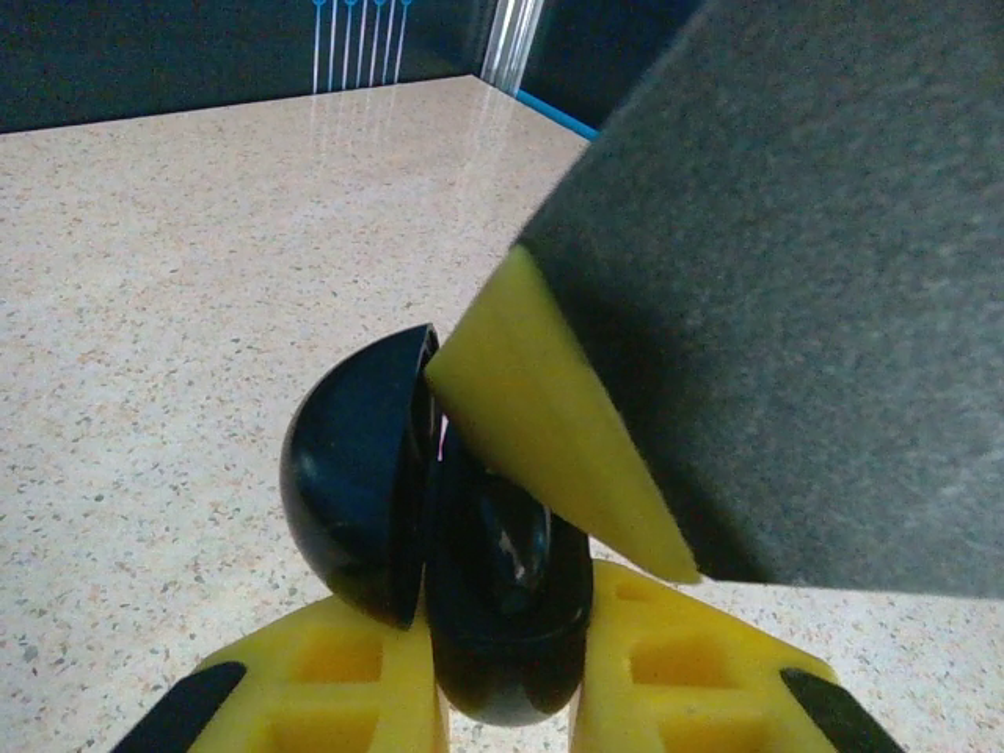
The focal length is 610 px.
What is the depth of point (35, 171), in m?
0.390
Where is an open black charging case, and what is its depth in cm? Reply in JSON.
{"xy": [358, 488], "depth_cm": 6.3}
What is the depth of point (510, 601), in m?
0.065
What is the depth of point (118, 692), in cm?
20.4
